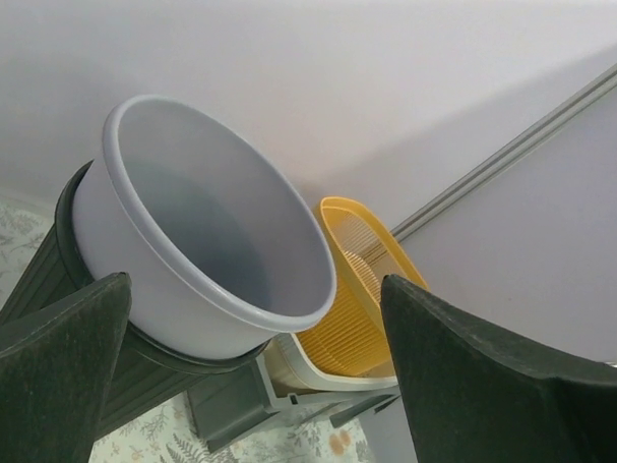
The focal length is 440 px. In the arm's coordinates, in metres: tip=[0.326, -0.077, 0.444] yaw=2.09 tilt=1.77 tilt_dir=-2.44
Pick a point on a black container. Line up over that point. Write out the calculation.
Black container: pixel (157, 371)
Where the gripper would land: below the picture
Error right in the picture ~ 0.067 m
Error up in the picture ~ 0.106 m
Picture right, in the arm's axes = (cos(yaw), sin(yaw)) = (cos(2.09), sin(2.09)) = (-0.496, 0.868)
Picture up, in the arm's axes = (-sin(yaw), cos(yaw)) = (-0.868, -0.496)
Move = error right * picture right + error up * picture up = 0.067 * (-0.496, 0.868) + 0.106 * (-0.868, -0.496) = (-0.125, 0.006) m
Target = tip + move = (0.326, -0.077) + (-0.125, 0.006) = (0.201, -0.071) m
Distance to move = sqrt((-0.125)**2 + 0.006**2) = 0.125 m
Lined up to begin with (within 0.02 m)? 0.125 >= 0.02, so no
